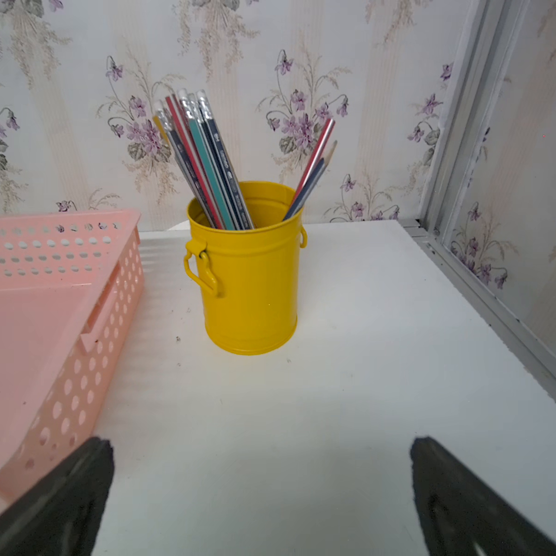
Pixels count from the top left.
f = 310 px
Straight-line range from the fingertips to the yellow metal cup near x=249, y=289: 6 inches.
